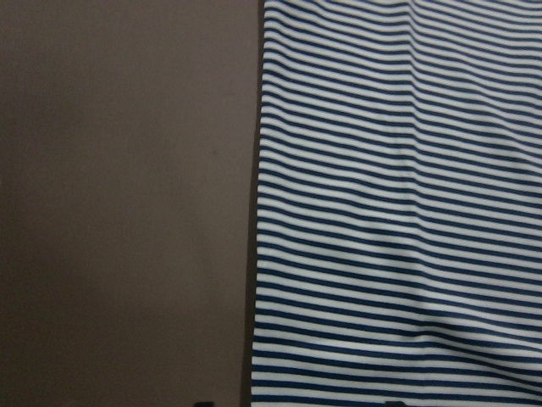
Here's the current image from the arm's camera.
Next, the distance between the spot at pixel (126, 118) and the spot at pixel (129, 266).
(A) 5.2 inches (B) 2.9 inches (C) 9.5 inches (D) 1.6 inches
B

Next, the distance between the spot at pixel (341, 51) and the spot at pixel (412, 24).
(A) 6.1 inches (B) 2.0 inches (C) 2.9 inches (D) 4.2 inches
B

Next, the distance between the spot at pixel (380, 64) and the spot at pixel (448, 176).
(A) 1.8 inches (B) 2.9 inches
B

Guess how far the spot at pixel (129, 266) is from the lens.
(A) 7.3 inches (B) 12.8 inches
A

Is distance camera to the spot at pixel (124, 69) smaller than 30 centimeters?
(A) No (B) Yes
B

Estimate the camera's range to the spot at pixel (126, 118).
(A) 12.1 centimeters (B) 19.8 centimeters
B

